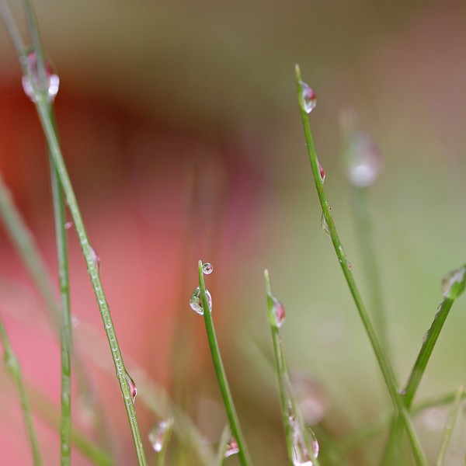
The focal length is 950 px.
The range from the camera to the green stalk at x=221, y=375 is 6.4 cm.
